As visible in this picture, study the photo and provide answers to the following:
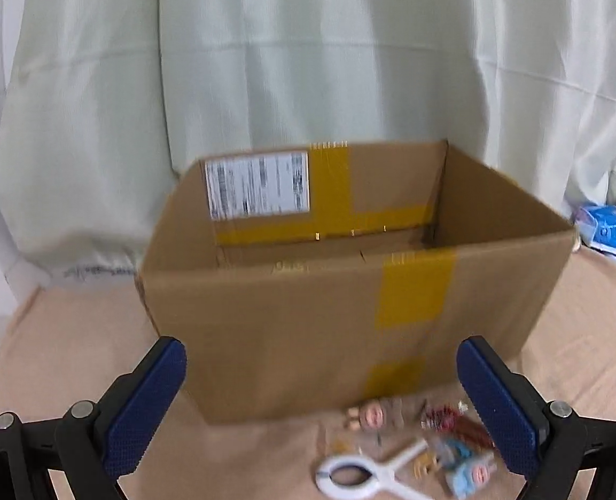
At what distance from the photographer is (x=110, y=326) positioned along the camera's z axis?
1.184 feet

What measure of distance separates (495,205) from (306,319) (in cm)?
26.6

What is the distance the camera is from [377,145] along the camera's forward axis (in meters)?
0.402

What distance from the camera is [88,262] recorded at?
45.6 centimetres

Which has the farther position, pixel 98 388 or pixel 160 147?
pixel 160 147

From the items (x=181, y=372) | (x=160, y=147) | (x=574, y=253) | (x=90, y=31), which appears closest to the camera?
(x=181, y=372)

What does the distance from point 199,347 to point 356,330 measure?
10.6cm

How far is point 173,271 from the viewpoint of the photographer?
9.86 inches

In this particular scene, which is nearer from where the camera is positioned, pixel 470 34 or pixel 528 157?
pixel 470 34

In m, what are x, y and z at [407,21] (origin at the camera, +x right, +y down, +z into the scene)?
(0.120, -0.281, 0.319)

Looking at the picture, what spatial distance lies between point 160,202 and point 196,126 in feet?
0.375

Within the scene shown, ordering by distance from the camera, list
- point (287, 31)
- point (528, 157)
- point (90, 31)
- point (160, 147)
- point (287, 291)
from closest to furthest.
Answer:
1. point (287, 291)
2. point (90, 31)
3. point (287, 31)
4. point (160, 147)
5. point (528, 157)

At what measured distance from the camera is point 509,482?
0.188m

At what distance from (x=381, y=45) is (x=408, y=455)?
1.478 ft

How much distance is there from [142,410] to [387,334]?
178 millimetres

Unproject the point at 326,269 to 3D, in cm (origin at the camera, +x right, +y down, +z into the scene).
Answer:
(1.0, 1.1, 18.2)

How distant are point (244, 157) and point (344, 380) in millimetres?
280

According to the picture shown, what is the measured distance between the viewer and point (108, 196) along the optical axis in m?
0.343

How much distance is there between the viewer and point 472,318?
0.759 feet

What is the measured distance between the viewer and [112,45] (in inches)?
9.54

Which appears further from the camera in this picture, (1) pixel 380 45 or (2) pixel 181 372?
(1) pixel 380 45

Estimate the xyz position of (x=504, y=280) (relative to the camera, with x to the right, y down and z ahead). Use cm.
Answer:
(14.7, 2.4, 21.5)

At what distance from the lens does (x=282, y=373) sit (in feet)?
0.749
